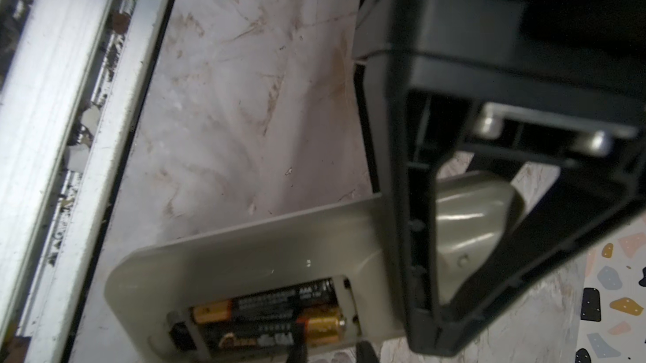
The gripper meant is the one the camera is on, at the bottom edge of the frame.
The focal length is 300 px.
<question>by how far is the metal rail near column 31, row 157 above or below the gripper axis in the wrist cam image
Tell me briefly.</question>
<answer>45 mm up relative to the gripper axis.</answer>
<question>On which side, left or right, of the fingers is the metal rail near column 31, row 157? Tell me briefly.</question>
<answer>Left, as far as I can tell.</answer>
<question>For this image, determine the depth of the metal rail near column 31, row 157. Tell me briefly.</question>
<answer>118 mm, roughly.</answer>
